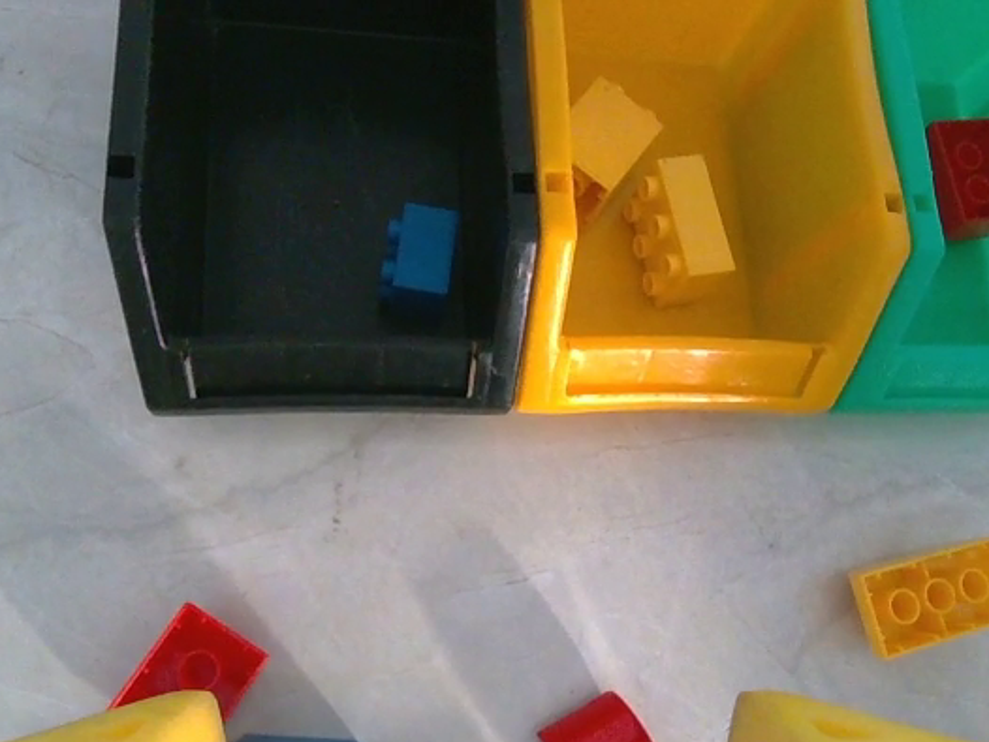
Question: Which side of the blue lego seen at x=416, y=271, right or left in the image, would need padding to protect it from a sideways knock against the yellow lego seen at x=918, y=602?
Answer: right

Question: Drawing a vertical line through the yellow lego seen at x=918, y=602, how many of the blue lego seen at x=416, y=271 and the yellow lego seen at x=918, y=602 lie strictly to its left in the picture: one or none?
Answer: one

